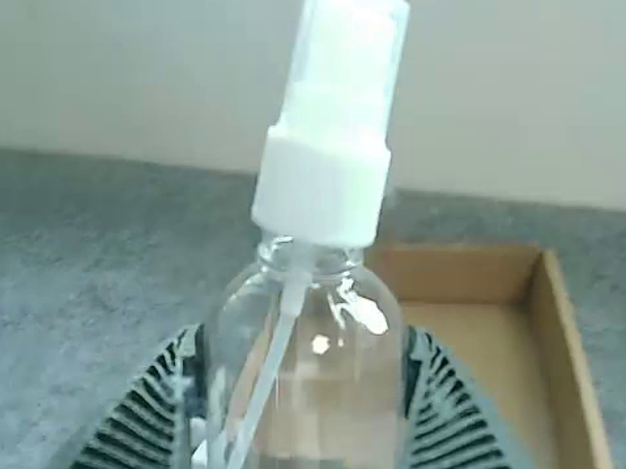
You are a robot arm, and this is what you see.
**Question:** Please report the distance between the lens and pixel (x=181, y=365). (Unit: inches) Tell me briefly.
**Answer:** Pixel (x=181, y=365) lies at roughly 4.3 in from the camera.

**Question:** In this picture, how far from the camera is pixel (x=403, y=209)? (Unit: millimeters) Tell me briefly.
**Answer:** From the lens, pixel (x=403, y=209) is about 465 mm away.

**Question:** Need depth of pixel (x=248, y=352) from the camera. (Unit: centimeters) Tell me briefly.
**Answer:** The camera sees pixel (x=248, y=352) at a depth of 11.3 cm.

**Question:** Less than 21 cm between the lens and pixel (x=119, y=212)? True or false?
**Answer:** False.

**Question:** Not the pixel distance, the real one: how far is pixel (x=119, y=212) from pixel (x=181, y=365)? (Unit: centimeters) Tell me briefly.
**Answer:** distance from pixel (x=119, y=212) to pixel (x=181, y=365) is roughly 41.8 cm

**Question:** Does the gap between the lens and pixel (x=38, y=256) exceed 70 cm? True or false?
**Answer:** False.

